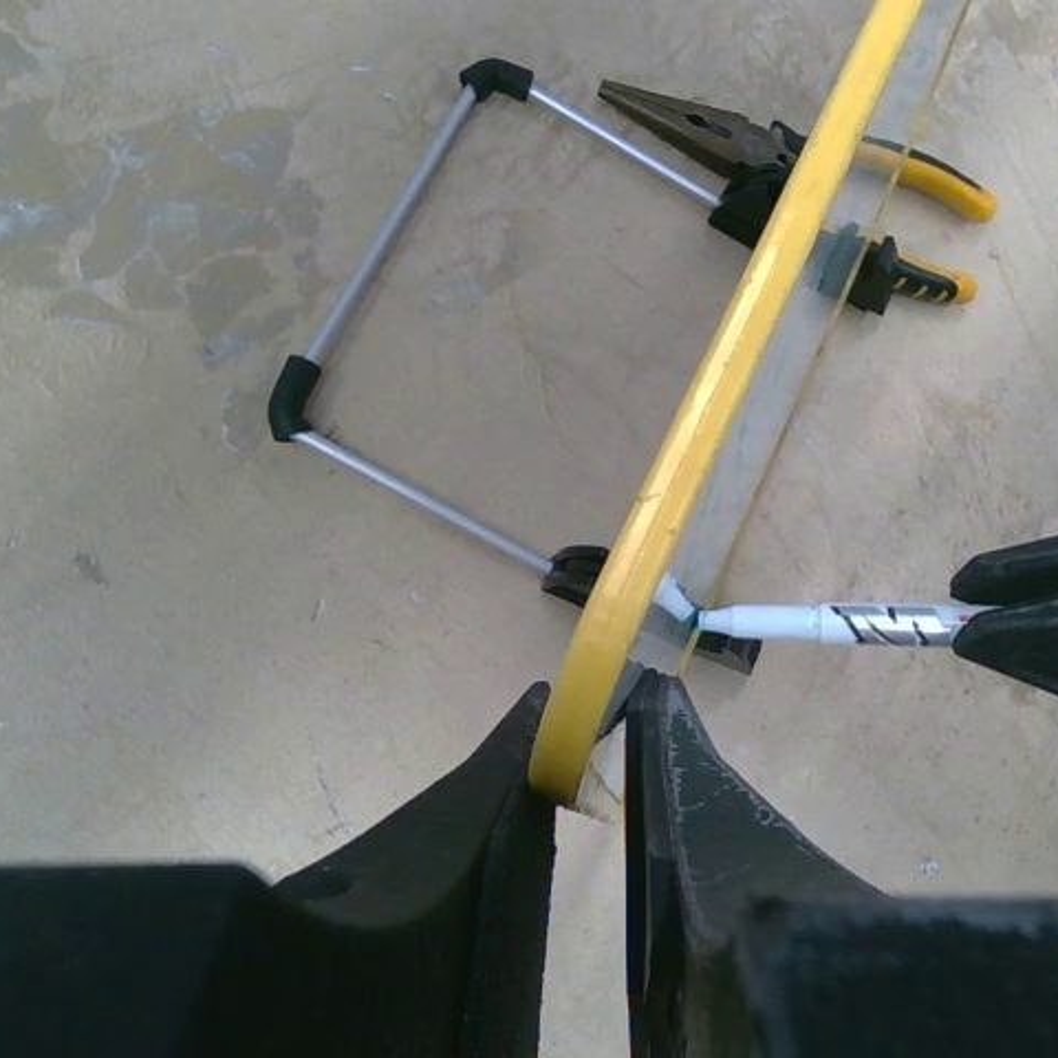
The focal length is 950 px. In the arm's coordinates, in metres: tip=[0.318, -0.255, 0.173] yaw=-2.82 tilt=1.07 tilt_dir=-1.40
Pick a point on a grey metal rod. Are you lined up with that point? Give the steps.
Grey metal rod: at (466, 100)
Where the gripper would land if lowered straight down: (491, 716)
Gap right in the picture ≈ -0.020 m
Gap up in the picture ≈ 0.209 m
Picture right, in the arm's axes = (cos(yaw), sin(yaw)) = (cos(-2.82), sin(-2.82)) = (-0.949, -0.316)
Picture up, in the arm's axes = (-sin(yaw), cos(yaw)) = (0.316, -0.949)
Move = gap right · picture right + gap up · picture up = -0.020 · (-0.949, -0.316) + 0.209 · (0.316, -0.949) = (0.085, -0.192) m
New position = tip + move = (0.318, -0.255) + (0.085, -0.192) = (0.403, -0.447) m
Distance to move = √(0.085² + (-0.192)²) = 0.210 m
Lined up (within 0.02 m)? 0.210 ≥ 0.02, so no
